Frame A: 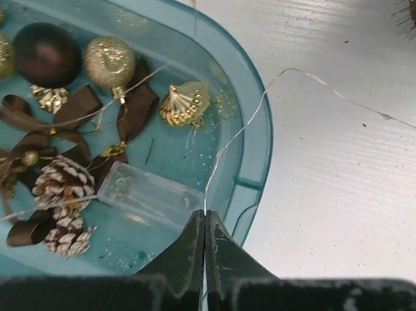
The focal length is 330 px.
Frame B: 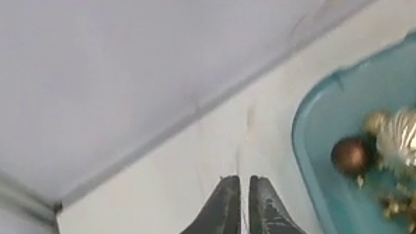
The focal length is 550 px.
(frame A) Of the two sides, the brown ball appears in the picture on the left.
